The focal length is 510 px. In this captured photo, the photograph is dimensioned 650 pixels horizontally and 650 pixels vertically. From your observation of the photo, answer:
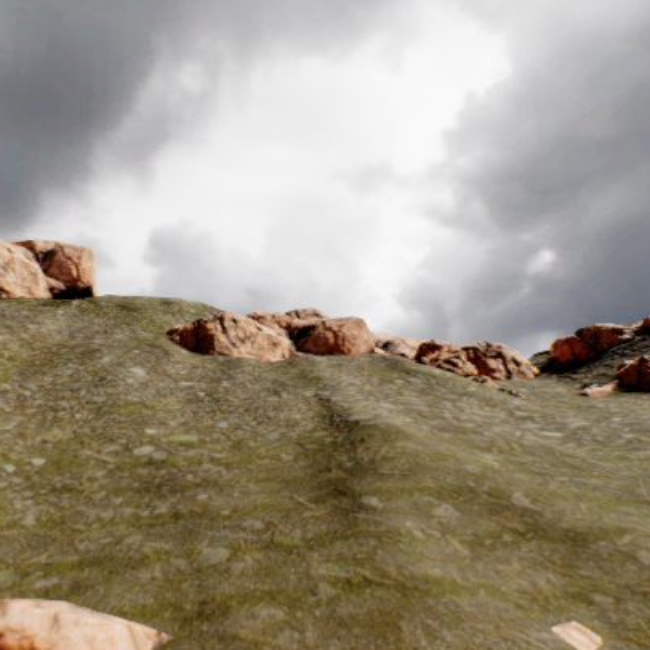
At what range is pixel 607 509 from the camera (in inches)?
819

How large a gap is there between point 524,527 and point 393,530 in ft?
15.1

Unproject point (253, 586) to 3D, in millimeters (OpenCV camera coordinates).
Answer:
(-2191, 7835, 15100)

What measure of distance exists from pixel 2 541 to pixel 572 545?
20298 mm

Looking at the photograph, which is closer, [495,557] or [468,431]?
[495,557]

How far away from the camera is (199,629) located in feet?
43.4

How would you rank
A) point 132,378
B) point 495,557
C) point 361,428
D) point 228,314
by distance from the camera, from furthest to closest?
point 228,314 > point 132,378 > point 361,428 > point 495,557

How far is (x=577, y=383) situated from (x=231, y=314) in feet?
126

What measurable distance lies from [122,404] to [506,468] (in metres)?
25.8

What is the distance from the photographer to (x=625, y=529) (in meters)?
18.9

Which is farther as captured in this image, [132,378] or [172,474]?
[132,378]

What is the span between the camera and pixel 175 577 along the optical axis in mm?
15933

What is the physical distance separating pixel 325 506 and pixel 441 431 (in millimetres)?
12198

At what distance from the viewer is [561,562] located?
1677 centimetres

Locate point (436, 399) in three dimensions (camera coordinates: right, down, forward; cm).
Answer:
(809, 569, 4001)

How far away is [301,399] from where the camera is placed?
38.6 metres

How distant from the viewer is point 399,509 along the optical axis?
65.7 feet

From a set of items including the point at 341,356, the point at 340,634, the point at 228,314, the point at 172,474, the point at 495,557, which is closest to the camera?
the point at 340,634

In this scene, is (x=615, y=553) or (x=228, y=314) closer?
(x=615, y=553)

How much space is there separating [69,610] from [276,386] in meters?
30.9

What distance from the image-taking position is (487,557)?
16.9 m

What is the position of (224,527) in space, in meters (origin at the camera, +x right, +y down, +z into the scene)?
(-3.91, 7.80, 19.26)

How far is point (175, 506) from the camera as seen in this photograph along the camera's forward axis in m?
21.4
